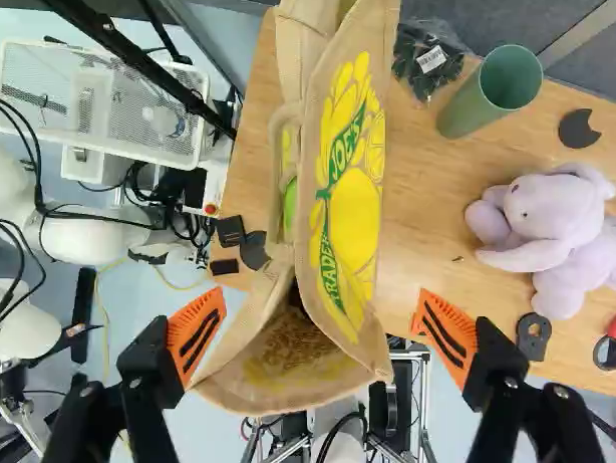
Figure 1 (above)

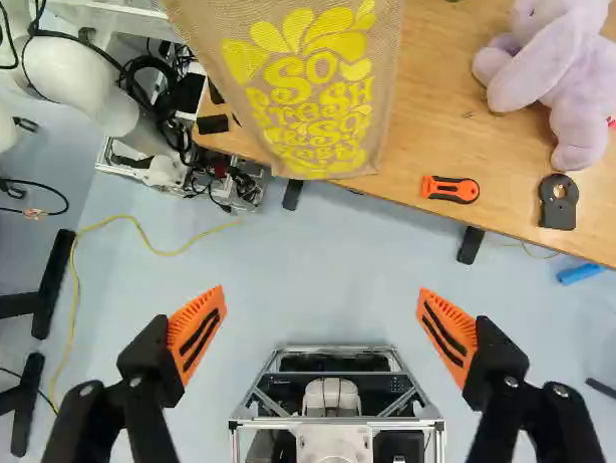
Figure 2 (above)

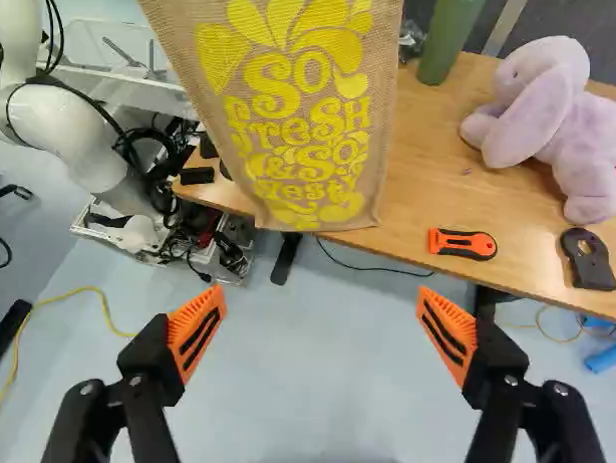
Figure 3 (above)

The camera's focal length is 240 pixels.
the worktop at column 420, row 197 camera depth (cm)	44.5
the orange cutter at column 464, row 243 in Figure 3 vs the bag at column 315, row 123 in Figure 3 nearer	bag
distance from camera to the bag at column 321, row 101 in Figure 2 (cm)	29.8
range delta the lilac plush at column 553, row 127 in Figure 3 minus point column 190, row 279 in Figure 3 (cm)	-80.4
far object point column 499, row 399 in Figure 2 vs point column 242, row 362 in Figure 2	point column 242, row 362 in Figure 2
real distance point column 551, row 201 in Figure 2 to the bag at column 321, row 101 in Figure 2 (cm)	48.7
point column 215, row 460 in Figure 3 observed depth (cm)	84.2
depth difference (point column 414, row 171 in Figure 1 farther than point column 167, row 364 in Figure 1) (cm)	39.7
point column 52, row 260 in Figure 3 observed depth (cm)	126.1
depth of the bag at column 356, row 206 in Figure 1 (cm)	40.4
